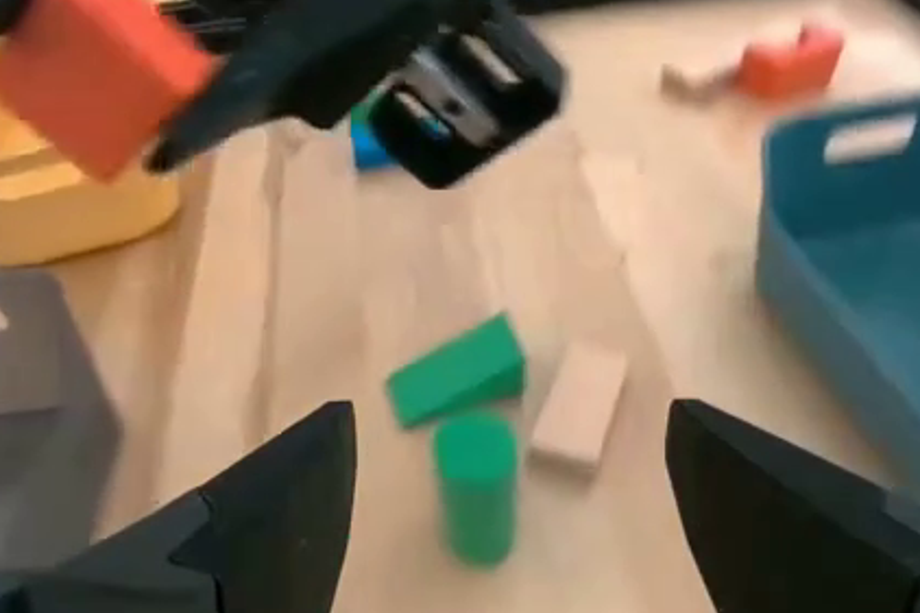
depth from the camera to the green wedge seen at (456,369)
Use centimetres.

31.5 cm

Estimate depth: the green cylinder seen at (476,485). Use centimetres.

22.8 cm

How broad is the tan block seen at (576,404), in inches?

1.1 in

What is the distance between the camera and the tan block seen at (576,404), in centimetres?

29.9 cm

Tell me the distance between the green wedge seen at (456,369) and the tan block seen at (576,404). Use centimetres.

5.5 cm

